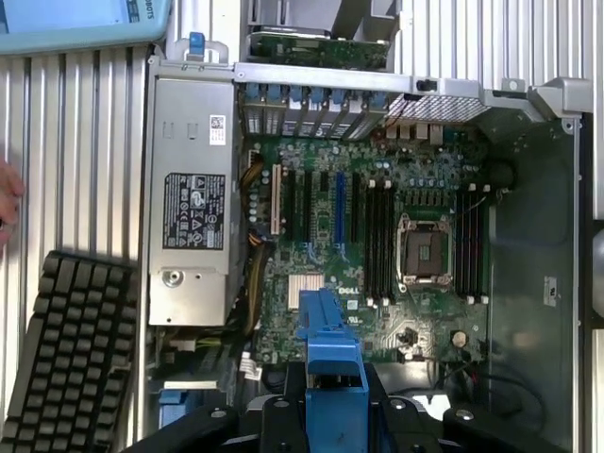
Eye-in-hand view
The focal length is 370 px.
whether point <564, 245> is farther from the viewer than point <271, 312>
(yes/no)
no
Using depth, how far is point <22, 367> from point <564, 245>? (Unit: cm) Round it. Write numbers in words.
sixty-one centimetres
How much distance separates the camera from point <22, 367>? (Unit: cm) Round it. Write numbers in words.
forty-three centimetres
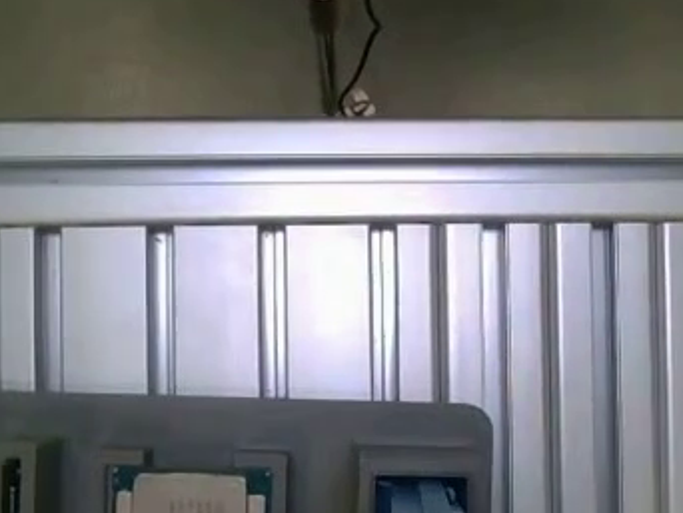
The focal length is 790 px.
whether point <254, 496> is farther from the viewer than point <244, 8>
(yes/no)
no
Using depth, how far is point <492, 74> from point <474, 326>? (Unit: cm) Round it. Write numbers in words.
ninety-five centimetres
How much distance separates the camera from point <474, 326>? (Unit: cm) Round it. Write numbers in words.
twenty-eight centimetres
